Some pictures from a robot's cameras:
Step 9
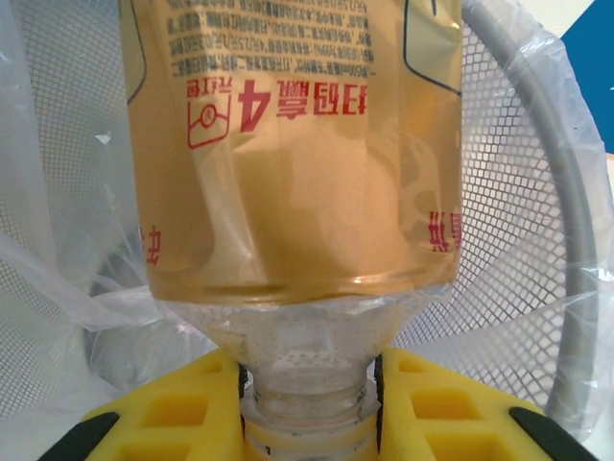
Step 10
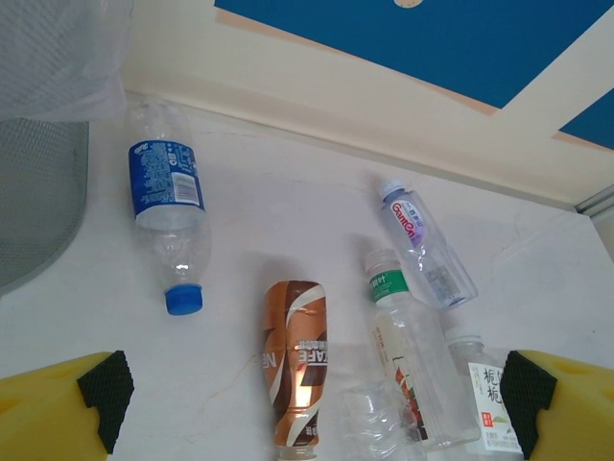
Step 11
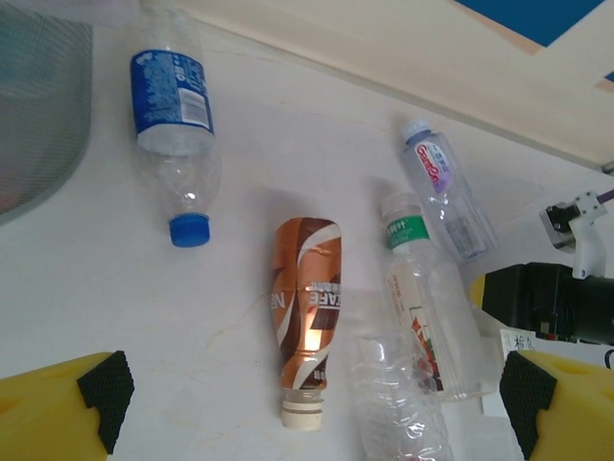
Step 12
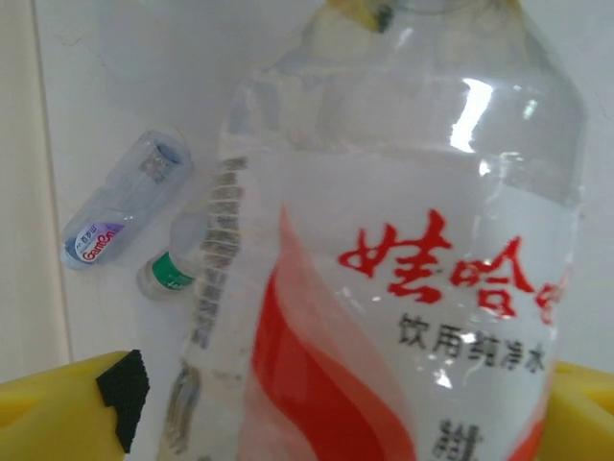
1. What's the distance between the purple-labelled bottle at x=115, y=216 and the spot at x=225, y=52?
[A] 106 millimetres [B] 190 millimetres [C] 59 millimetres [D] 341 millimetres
B
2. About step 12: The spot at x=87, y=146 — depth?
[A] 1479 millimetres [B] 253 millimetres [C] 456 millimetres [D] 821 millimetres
C
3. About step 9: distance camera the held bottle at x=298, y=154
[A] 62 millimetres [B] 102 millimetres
A
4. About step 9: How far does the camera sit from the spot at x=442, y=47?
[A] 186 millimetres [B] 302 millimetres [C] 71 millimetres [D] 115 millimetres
C
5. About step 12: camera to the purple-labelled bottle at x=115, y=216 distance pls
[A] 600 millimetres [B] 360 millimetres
B
